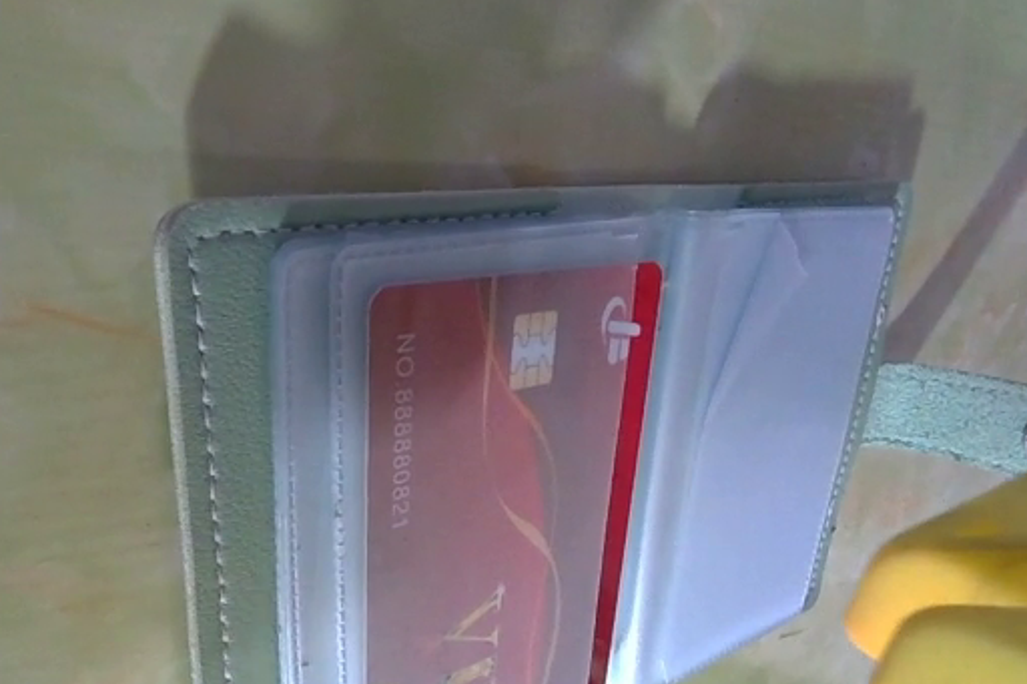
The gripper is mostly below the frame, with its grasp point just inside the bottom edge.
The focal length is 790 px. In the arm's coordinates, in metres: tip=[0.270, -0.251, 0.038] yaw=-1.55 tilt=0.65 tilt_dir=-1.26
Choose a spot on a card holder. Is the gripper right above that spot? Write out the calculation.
Card holder: at (229, 534)
Spot straight below the gripper: (359, 617)
Gap right in the image ≈ -0.016 m
Gap up in the image ≈ 0.016 m
Image right, in the arm's axes = (cos(yaw), sin(yaw)) = (cos(-1.55), sin(-1.55)) = (0.021, -1.000)
Image up, in the arm's axes = (-sin(yaw), cos(yaw)) = (1.000, 0.021)
Move = gap right × image right + gap up × image up = -0.016 × (0.021, -1.000) + 0.016 × (1.000, 0.021) = (0.016, 0.016) m
New position = tip + move = (0.270, -0.251) + (0.016, 0.016) = (0.286, -0.235) m
Length of the move = √(0.016² + 0.016²) = 0.023 m
Lined up (within 0.02 m)? 0.023 ≥ 0.02, so no
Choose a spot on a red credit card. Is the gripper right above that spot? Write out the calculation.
Red credit card: at (480, 496)
Spot straight below the gripper: (359, 617)
Gap right in the image ≈ 0.020 m
Gap up in the image ≈ 0.014 m
Image right, in the arm's axes = (cos(yaw), sin(yaw)) = (cos(-1.55), sin(-1.55)) = (0.021, -1.000)
Image up, in the arm's axes = (-sin(yaw), cos(yaw)) = (1.000, 0.021)
Move = gap right × image right + gap up × image up = 0.020 × (0.021, -1.000) + 0.014 × (1.000, 0.021) = (0.014, -0.020) m
New position = tip + move = (0.270, -0.251) + (0.014, -0.020) = (0.284, -0.271) m
Length of the move = √(0.014² + (-0.020)²) = 0.024 m
Lined up (within 0.02 m)? 0.024 ≥ 0.02, so no
